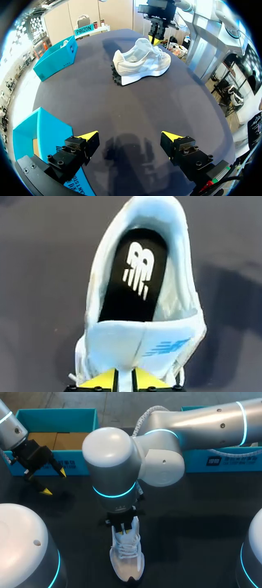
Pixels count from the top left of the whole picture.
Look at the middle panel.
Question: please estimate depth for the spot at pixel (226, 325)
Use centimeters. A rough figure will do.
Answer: 25

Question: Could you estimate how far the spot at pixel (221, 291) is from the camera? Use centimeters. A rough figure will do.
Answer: 25

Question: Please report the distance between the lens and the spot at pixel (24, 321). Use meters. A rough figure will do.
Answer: 0.22

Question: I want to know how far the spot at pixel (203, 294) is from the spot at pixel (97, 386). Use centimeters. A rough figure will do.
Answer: 21

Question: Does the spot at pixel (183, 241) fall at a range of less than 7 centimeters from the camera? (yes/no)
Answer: No.

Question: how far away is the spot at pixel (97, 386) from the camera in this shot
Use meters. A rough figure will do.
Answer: 0.08

